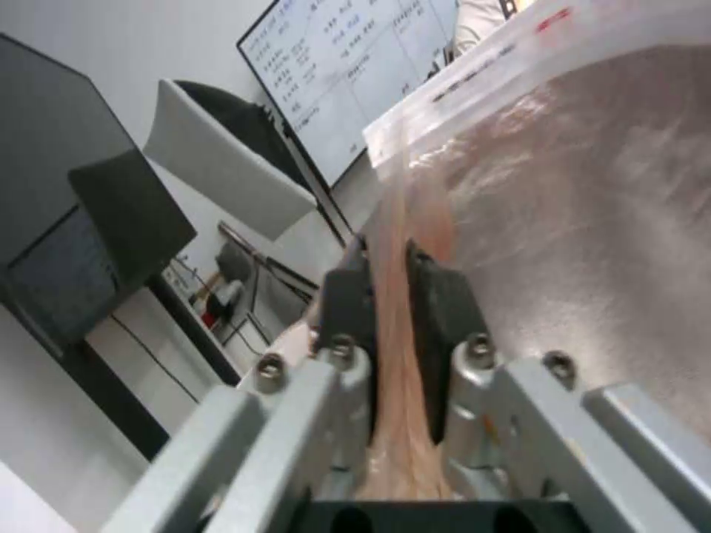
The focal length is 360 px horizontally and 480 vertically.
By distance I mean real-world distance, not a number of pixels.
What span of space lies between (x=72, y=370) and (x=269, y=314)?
5.052 feet

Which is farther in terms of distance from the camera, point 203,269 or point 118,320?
point 203,269

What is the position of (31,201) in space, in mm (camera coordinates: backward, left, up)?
(-632, 574, 85)

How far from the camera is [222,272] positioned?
98.94 inches

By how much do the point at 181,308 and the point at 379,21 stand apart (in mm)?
2165

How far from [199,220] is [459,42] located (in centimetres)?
200.0

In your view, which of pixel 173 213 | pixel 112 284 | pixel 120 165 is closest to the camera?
pixel 112 284

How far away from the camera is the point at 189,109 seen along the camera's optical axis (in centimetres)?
136.2

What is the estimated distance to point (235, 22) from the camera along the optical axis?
2571 mm

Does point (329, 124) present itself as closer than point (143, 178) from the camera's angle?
No

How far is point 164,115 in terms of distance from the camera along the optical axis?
4.617 ft

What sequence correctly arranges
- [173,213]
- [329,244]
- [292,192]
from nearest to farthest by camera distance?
1. [173,213]
2. [292,192]
3. [329,244]

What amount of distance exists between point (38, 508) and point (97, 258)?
344 millimetres

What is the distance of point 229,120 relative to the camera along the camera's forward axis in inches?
60.79

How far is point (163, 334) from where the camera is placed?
50.96 inches

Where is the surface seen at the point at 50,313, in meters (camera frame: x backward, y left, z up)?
(-0.536, 0.459, -0.054)

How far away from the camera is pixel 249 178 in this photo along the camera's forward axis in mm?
1590

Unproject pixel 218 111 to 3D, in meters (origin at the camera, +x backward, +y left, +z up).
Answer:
(-1.504, 0.580, 0.486)

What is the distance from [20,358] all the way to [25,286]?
30.2 centimetres

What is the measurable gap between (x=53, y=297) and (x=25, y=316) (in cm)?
3.8

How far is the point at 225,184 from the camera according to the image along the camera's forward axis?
1.66 meters

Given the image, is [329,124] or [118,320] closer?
[118,320]

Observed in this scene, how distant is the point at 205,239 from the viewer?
106.29 inches
